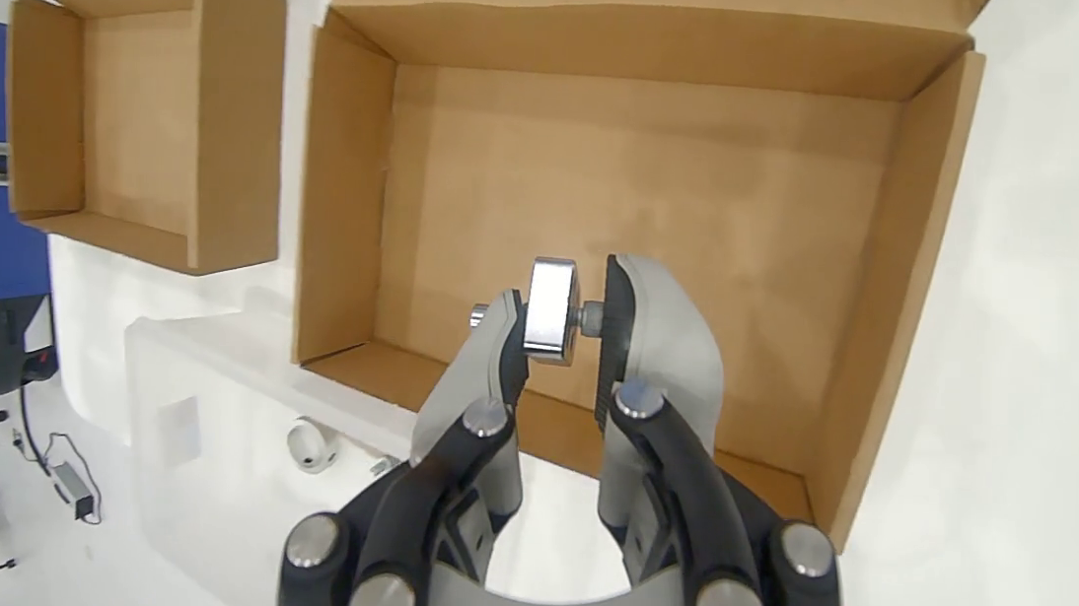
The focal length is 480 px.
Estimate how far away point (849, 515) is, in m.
0.198
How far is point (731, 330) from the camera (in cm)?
26.6
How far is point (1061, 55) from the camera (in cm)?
20.2
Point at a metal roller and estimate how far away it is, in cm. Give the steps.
Location: (547, 321)
Edges: (559, 363), (570, 261)
Apparent span = √((570 − 559)² + (363 − 261)²) = 103 px
Real span ≈ 2.7 cm
Distance = focal length × real span / apparent span = 480 × 2.7 / 103 = 12.6 cm
